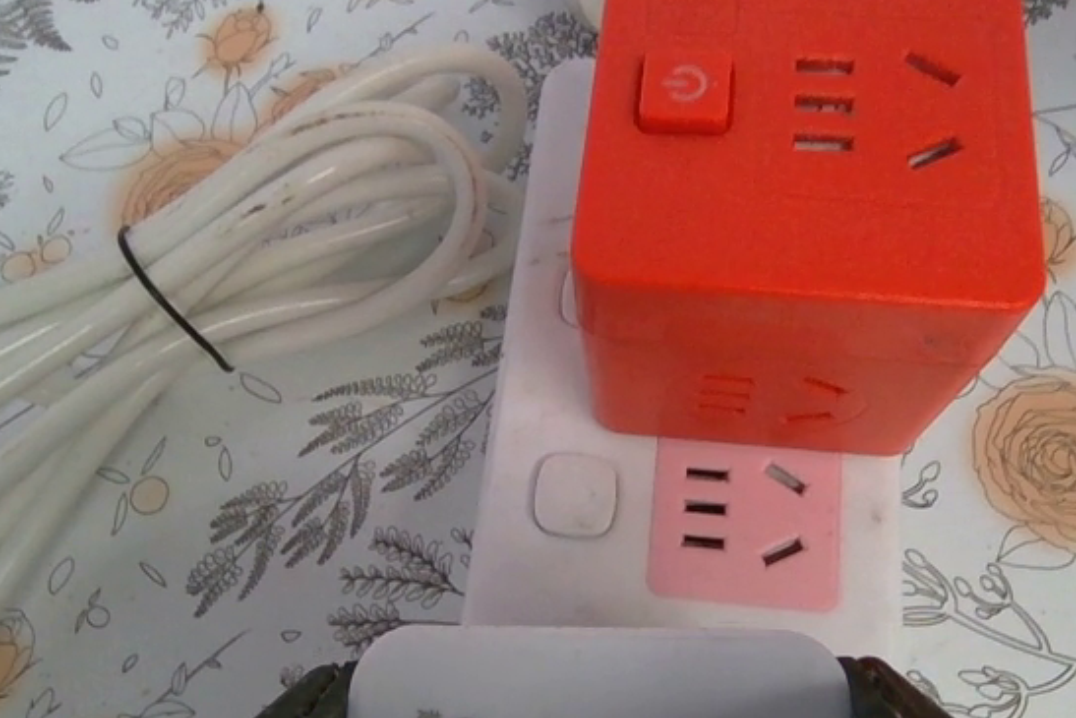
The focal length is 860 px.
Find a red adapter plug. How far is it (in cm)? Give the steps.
Location: (811, 256)
Endpoints: (578, 194), (1038, 204)
Span in pixels = √((1038 - 578)² + (204 - 194)²) = 460 px
Physical span ≈ 5.8 cm
Depth = focal length × physical span / span in pixels = 860 × 5.8 / 460 = 10.8 cm
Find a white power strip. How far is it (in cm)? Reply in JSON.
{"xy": [642, 530], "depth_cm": 15.6}
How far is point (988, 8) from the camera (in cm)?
11.8
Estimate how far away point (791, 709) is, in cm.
8.4
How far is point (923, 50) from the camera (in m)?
0.116
